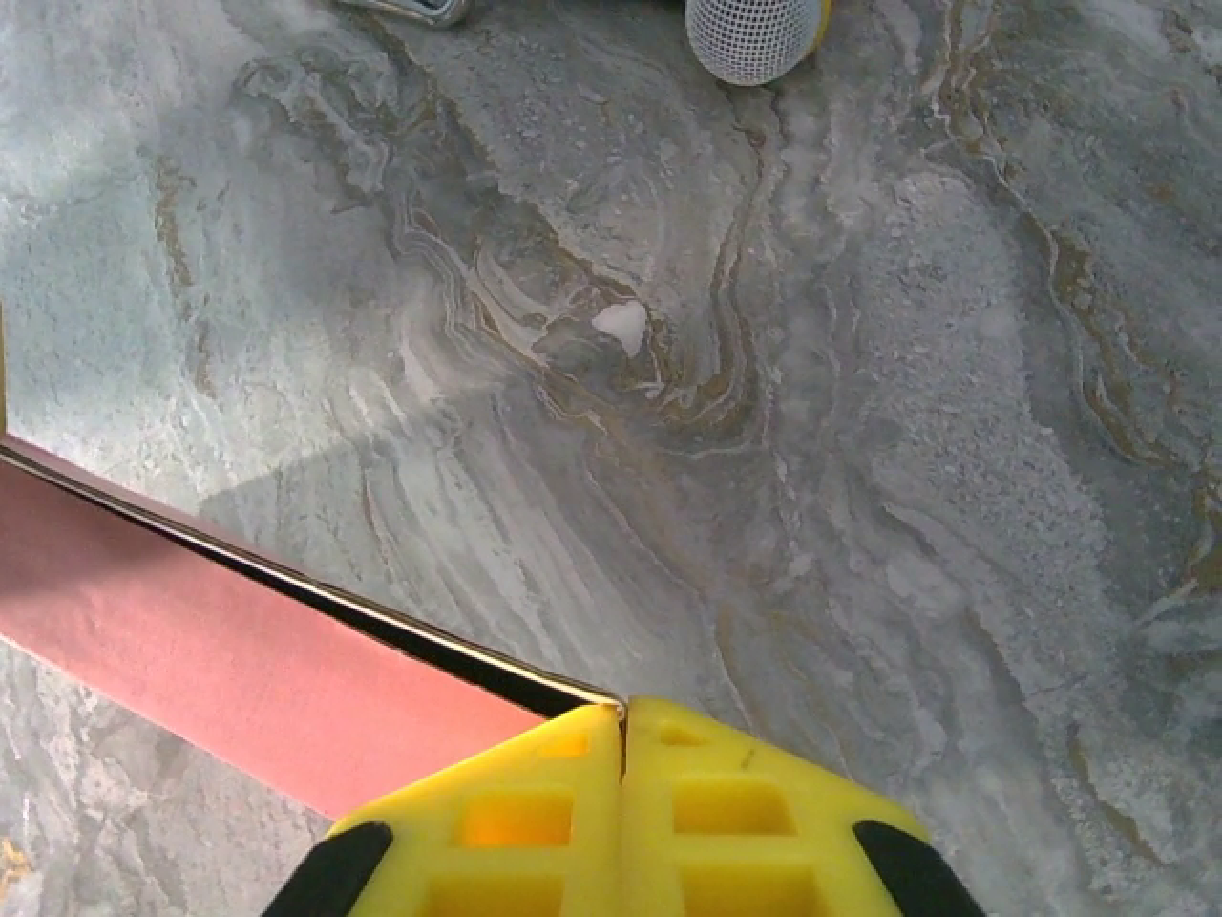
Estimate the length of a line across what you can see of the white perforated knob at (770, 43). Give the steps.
Physical size ~ 4.6 cm
Opposite edges: (690, 43), (818, 43)
Size in the image = 818 - 690 = 128 px
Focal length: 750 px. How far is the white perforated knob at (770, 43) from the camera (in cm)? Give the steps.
Distance = focal length * physical size / size in the image = 750 * 4.6 / 128 = 27.0 cm
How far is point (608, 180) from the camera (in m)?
0.290
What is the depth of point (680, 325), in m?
0.268
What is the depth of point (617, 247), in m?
0.281
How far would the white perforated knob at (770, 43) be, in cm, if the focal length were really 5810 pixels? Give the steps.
Distance = focal length * physical size / size in the image = 5810 * 4.6 / 128 = 208.8 cm
